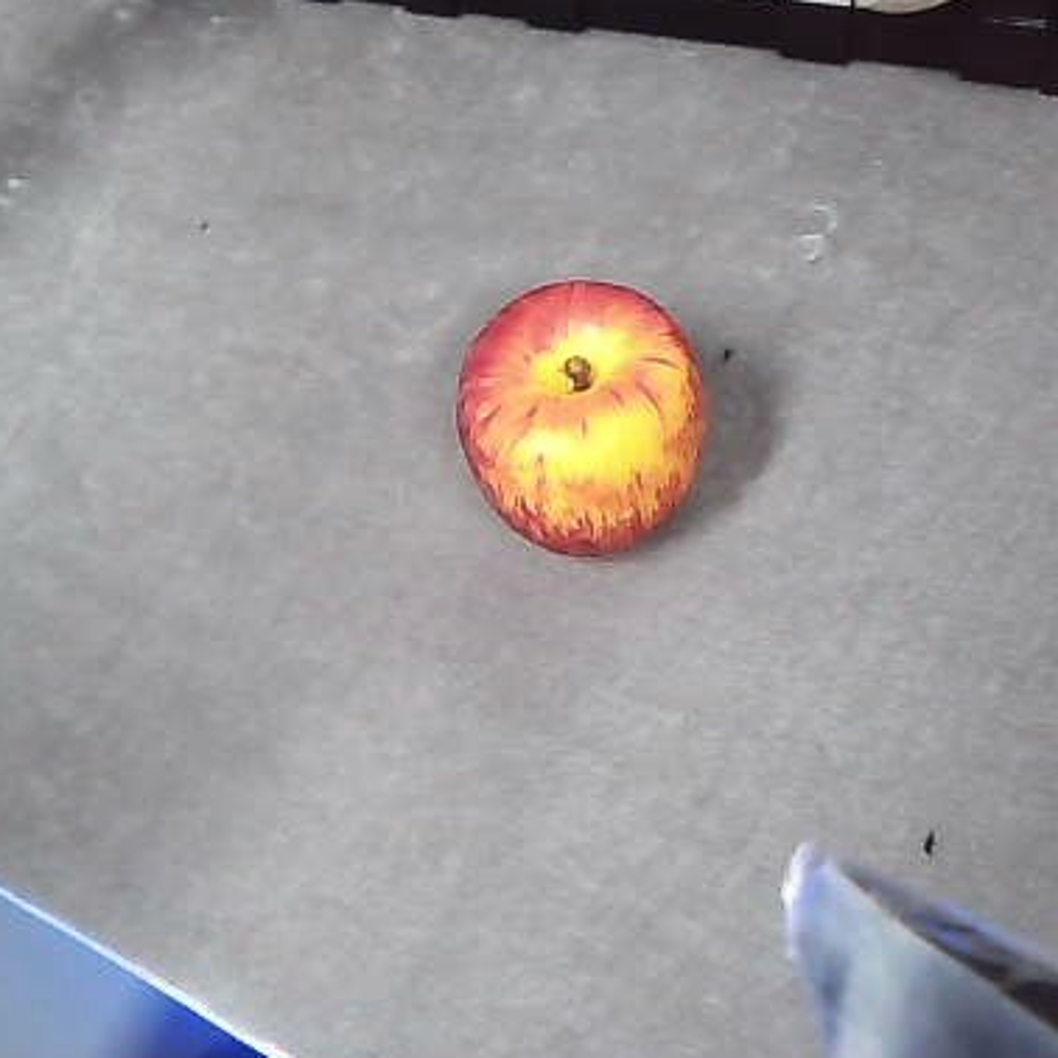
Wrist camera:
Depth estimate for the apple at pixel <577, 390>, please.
Somewhere near 35.0 cm.
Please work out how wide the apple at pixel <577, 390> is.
The apple at pixel <577, 390>: about 6.8 cm.
